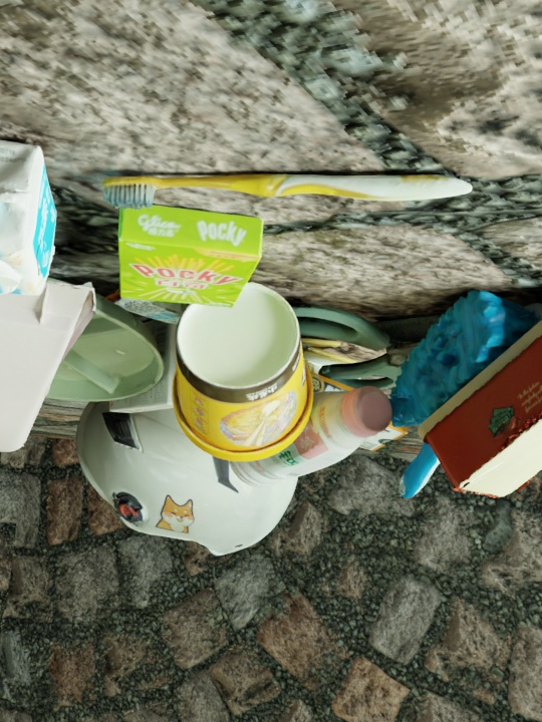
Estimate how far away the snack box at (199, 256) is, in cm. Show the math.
Edges: (118, 246), (260, 258)
True size ≈ 9.5 cm
Size in the image = √((260 − 118)² + (258 − 246)²) = 143 px
Focal length ≈ 920 px
Depth = focal length × true size / size in the image = 920 × 9.5 / 143 = 61.1 cm
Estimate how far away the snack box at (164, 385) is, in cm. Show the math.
Edges: (155, 328), (155, 411)
True size ≈ 8.3 cm
Size in the image = 411 − 328 = 83 px
Depth = focal length × true size / size in the image = 920 × 8.3 / 83 = 92.0 cm
